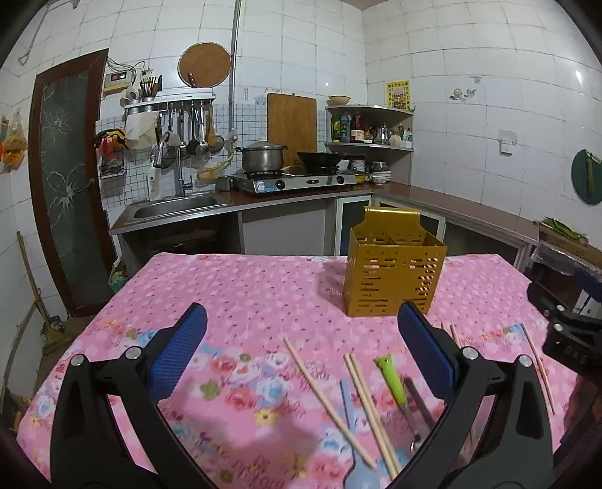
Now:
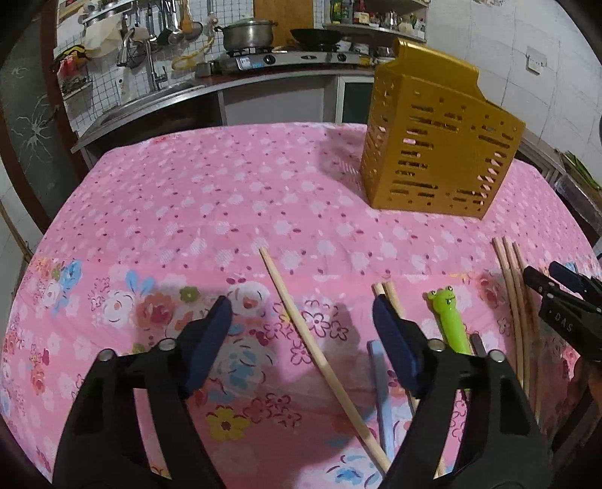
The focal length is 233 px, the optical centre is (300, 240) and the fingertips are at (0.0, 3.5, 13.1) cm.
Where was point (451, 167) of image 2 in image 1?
[395, 288]
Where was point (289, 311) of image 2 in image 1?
[300, 366]
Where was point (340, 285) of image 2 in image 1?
[326, 355]
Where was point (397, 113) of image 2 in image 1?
[357, 263]
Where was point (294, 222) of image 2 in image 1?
[302, 325]
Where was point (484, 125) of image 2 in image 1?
[413, 258]
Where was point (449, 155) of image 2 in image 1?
[392, 281]
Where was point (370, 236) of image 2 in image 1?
[344, 332]
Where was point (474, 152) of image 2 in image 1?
[409, 276]
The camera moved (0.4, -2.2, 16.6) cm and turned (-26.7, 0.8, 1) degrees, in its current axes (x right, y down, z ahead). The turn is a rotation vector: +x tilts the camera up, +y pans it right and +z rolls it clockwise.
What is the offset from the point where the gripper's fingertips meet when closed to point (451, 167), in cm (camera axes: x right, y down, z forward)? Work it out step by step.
Match in image 1: (395, 288)
Lens distortion: too large to triangulate
Depth by eye ~ 17.6 cm
Right of the camera ~ 14.0 cm
Down from the camera ~ -6.7 cm
Offset = (right, down, depth) - fingertips = (14.0, -6.7, 17.6) - (0.0, 3.5, 13.1) = (14.0, -10.2, 4.5) cm
Between the fingers? no
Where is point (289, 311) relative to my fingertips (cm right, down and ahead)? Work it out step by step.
Match in image 1: (300, 366)
Lens distortion: too large to triangulate
Depth by eye ~ 14.6 cm
Right of the camera ~ -0.7 cm
Down from the camera ~ 4.6 cm
Offset = (right, down, depth) - fingertips = (-0.7, 4.6, 14.6) - (0.0, 3.5, 13.1) = (-0.7, 1.1, 1.5) cm
Between the fingers? maybe
